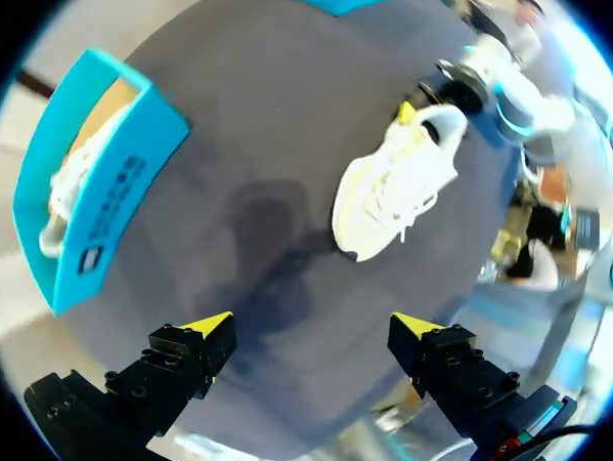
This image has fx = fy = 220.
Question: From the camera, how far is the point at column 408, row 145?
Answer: Its depth is about 0.261 meters.

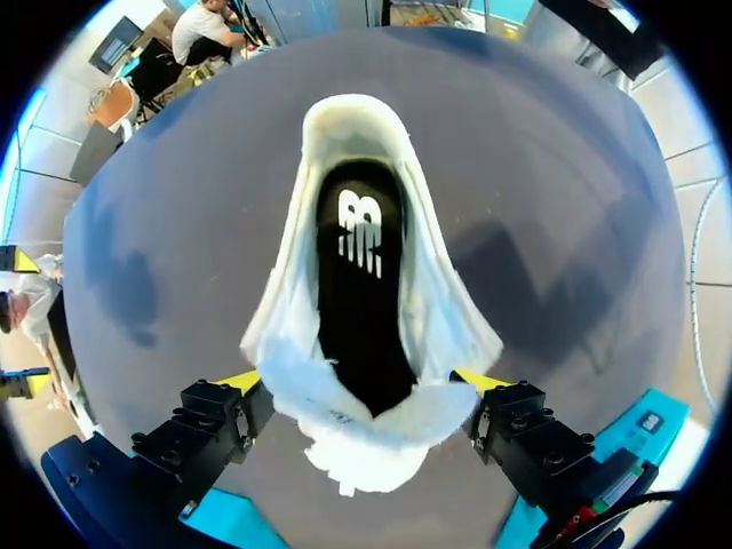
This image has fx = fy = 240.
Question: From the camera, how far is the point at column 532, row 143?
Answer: Its depth is about 0.183 meters.

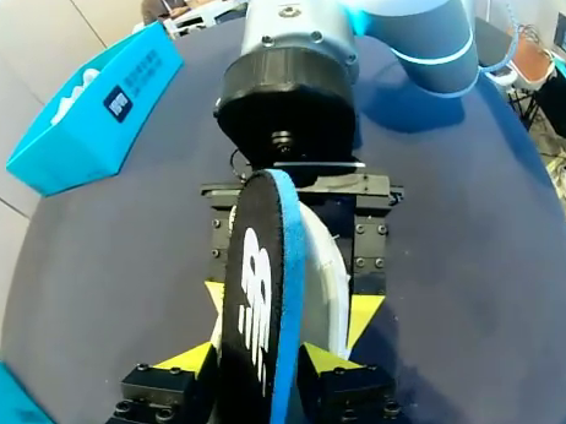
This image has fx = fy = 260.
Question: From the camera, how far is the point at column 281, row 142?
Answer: Its depth is about 0.120 meters.

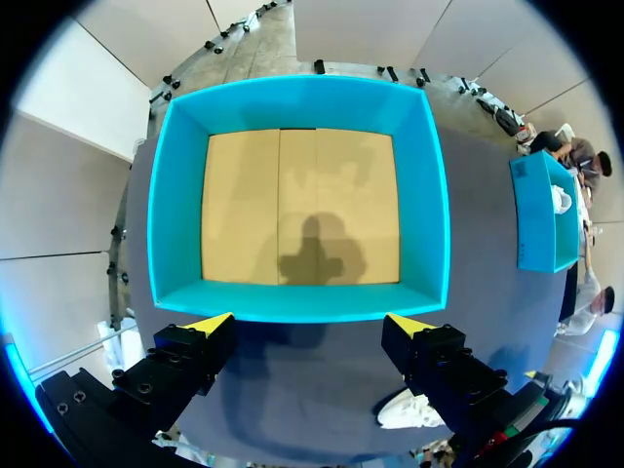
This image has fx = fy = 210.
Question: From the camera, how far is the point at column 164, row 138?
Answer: Its depth is about 0.208 meters.

